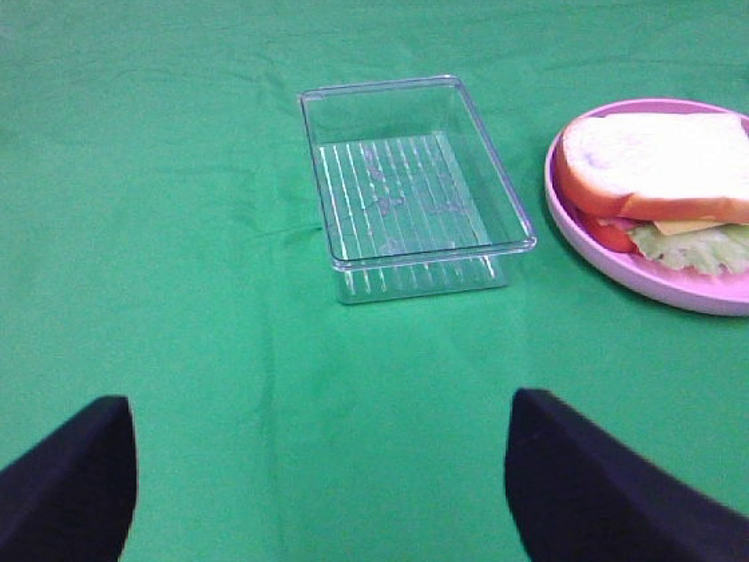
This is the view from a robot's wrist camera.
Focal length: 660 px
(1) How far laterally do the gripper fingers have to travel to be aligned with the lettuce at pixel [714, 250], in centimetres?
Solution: right by 27.1 centimetres
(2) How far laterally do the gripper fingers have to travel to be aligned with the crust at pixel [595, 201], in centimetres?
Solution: right by 19.3 centimetres
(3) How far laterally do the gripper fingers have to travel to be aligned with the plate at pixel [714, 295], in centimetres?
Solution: right by 25.2 centimetres
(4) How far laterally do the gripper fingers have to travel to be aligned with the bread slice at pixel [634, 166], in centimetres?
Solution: right by 22.1 centimetres
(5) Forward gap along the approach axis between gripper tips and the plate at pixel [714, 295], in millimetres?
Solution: 278 millimetres
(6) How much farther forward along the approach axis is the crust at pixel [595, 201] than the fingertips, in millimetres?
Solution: 332 millimetres
